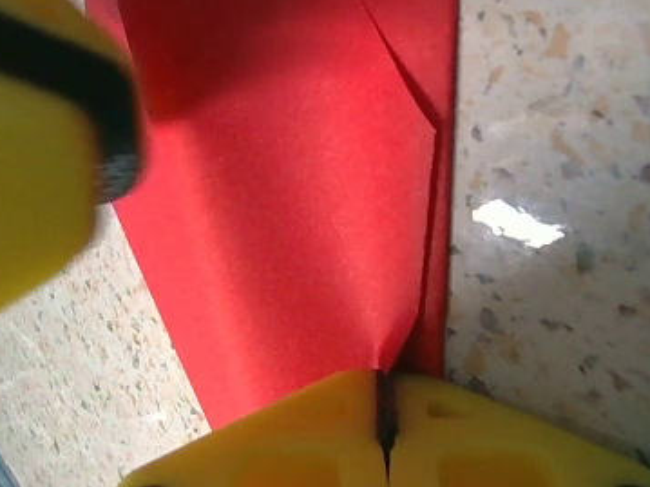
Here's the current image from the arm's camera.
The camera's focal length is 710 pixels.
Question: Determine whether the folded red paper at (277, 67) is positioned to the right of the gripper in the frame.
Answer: no

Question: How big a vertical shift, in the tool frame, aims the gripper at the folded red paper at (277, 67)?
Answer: You need 4.0 cm up.

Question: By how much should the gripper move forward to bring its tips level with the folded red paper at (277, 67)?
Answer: Approx. 2.2 cm.

